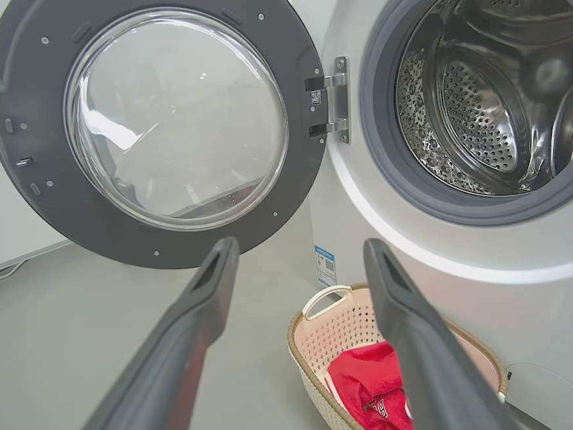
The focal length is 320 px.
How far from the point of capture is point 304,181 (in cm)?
58.1

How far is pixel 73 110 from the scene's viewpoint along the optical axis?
41.0 centimetres

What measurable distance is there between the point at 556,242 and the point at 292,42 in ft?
1.46

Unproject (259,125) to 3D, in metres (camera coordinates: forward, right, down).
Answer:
(0.496, -0.045, -0.136)

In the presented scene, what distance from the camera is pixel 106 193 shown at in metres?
0.44

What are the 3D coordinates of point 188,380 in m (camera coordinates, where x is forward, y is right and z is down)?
(0.069, -0.023, 0.037)

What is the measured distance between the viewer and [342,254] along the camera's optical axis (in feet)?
2.34

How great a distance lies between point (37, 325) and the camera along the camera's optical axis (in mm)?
853

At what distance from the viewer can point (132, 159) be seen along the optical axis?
43.6cm

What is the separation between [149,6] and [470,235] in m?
0.54

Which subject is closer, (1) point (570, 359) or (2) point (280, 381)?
(1) point (570, 359)

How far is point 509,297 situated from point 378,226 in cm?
23.2

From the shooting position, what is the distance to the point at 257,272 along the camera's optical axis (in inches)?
39.77

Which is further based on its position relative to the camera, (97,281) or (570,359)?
(97,281)

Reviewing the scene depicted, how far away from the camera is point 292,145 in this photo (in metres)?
0.54

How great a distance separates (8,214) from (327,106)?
1074 millimetres

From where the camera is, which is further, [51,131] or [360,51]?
[360,51]

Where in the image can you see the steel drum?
[491,94]
